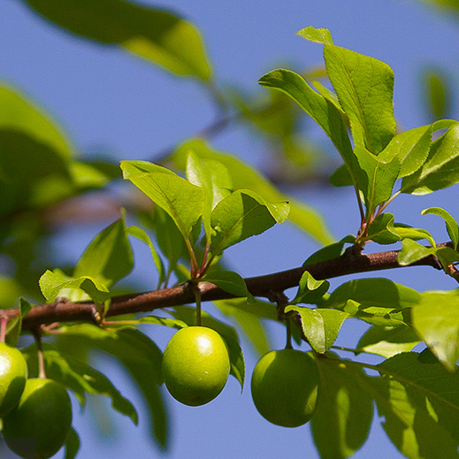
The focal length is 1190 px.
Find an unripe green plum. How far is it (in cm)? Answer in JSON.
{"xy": [39, 420], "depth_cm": 33.4}
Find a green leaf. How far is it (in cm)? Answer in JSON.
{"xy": [126, 26], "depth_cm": 42.2}
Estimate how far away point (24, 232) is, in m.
0.478
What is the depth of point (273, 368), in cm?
31.5
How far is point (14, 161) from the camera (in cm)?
44.4
